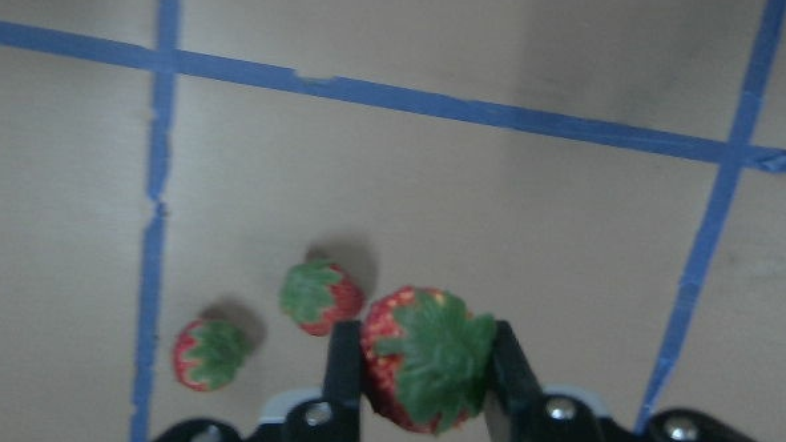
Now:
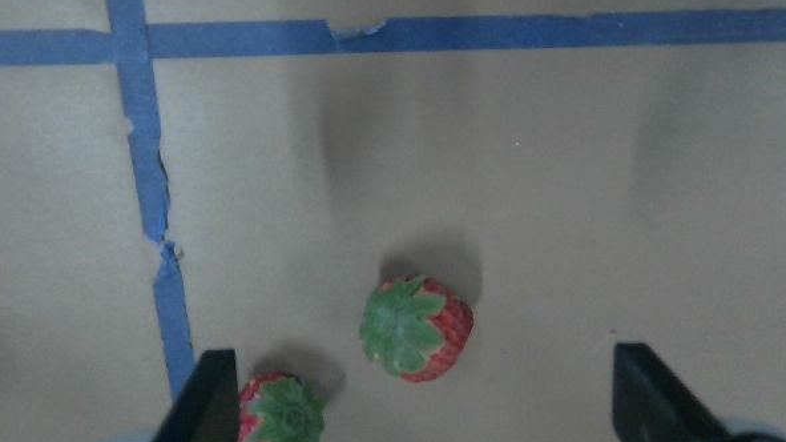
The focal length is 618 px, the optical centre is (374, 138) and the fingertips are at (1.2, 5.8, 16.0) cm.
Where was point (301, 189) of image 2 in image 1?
[260, 182]
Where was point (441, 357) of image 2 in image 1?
[331, 316]
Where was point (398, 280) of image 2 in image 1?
[315, 259]
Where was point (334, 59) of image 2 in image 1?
[296, 96]
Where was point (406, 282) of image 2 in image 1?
[318, 260]
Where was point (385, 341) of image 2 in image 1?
[294, 296]
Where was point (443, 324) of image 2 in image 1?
[337, 292]
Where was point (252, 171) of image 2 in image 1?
[228, 162]
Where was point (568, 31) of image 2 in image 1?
[452, 108]
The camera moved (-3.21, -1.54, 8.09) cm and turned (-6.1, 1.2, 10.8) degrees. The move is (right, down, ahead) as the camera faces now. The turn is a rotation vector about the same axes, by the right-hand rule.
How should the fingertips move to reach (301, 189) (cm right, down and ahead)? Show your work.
Same point in image 1: (260, 182)
Lens distortion: small
Corrected for the turn = (260, 182) rotated by (6.1, -1.2, -10.8) degrees = (251, 138)
Parallax in y = 138 - 189 = -51 px
Pixels from centre = 138 - 138 = 0 px
Depth = (focal length * move down - pixels from centre * move ahead) / parallax = (618 * (-1.54) - 0 * 8.09) / (-51) = (-951.72 - 0) / (-51) = -951.72 / (-51) = 18.7 cm
Right of the camera = (x - centre x) * depth / focal length = (301 - 374) * 18.7 / 618 = -2.2 cm
Down from the camera = (y - centre y) * depth / focal length = (189 - 138) * 18.7 / 618 = 1.5 cm
Offset = (right, down, depth) - fingertips = (-2.2, 1.5, 18.7) - (1.2, 5.8, 16.0) = (-3.4, -4.3, 2.7) cm
Would closing now pinch that exact spot? no
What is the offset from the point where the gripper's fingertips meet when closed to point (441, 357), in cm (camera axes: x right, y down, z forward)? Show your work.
Same point in image 1: (331, 316)
Lens distortion: small
Corrected for the turn = (331, 316) rotated by (6.1, -1.2, -10.8) degrees = (347, 253)
Parallax in y = 253 - 357 = -104 px
Pixels from centre = 253 - 138 = 115 px
Depth = (focal length * move down - pixels from centre * move ahead) / parallax = (618 * (-1.54) - 115 * 8.09) / (-104) = (-951.72 - 930.35) / (-104) = -1882.07 / (-104) = 18.1 cm
Right of the camera = (x - centre x) * depth / focal length = (441 - 374) * 18.1 / 618 = 2.0 cm
Down from the camera = (y - centre y) * depth / focal length = (357 - 138) * 18.1 / 618 = 6.4 cm
Offset = (right, down, depth) - fingertips = (2.0, 6.4, 18.1) - (1.2, 5.8, 16.0) = (0.8, 0.6, 2.1) cm
Would closing now pinch that exact spot? no
